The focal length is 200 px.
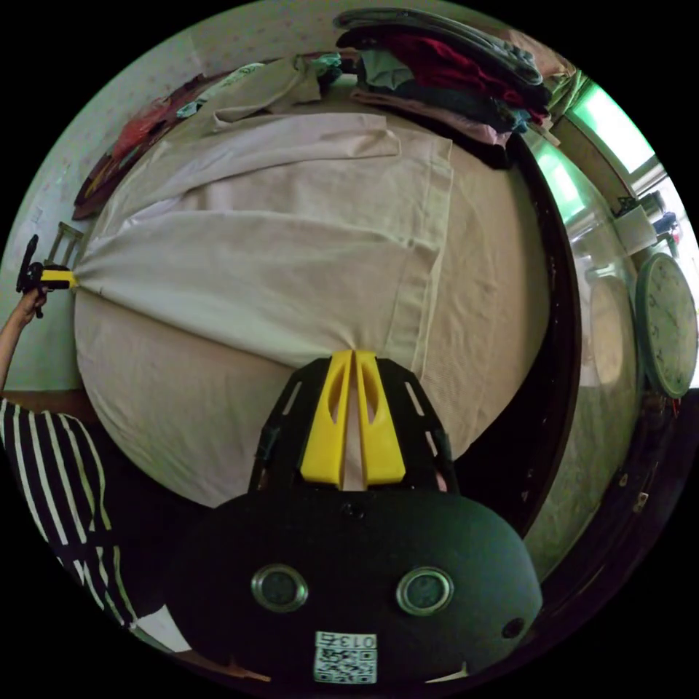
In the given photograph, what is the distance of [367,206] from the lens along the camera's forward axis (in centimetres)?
16.9

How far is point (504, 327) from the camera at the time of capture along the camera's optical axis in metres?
0.170

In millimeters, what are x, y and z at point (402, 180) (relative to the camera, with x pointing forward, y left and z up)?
(170, -57, 190)

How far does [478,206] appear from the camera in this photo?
0.178 metres

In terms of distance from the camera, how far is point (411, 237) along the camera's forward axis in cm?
16.9

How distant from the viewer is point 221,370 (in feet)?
0.536

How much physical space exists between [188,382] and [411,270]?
9.31 inches

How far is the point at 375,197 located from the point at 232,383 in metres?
0.225

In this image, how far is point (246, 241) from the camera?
6.53 inches

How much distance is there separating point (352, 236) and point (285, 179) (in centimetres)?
11.5

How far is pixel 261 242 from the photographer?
166 mm

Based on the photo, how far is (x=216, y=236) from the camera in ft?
0.544

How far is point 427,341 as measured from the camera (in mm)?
166

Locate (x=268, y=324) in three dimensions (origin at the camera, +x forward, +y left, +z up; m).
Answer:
(0.162, 0.069, 0.025)

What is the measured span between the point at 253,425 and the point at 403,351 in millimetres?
146

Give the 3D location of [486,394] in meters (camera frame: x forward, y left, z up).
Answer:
(0.167, -0.130, -0.038)

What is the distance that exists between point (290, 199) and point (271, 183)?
0.044 m

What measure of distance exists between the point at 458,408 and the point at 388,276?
0.132 m
